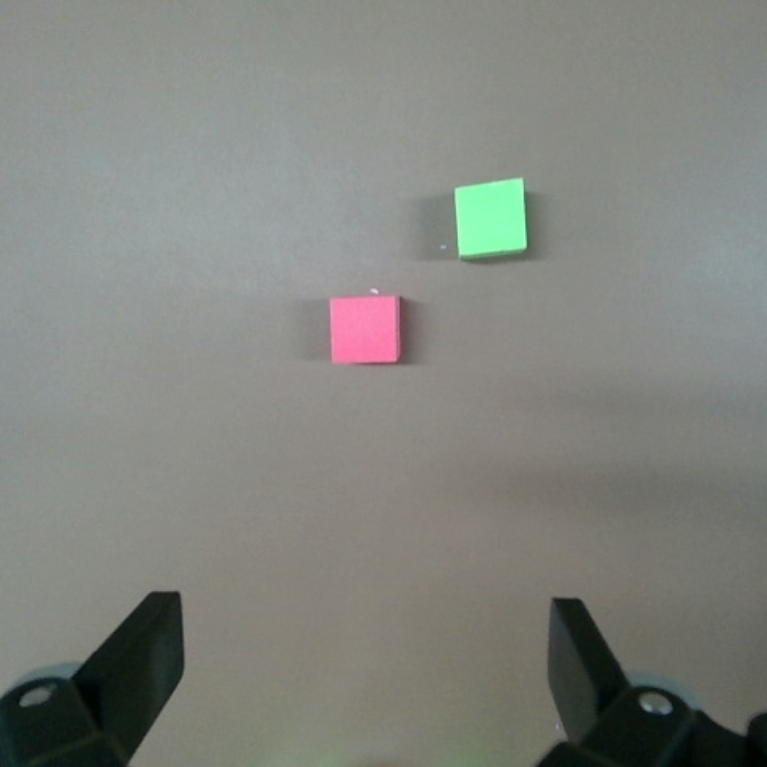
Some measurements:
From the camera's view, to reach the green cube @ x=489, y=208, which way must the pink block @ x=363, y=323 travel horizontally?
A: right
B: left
A: right

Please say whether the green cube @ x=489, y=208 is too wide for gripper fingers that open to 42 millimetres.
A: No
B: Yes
B: Yes

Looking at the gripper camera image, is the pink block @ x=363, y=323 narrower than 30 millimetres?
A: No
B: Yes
A: No

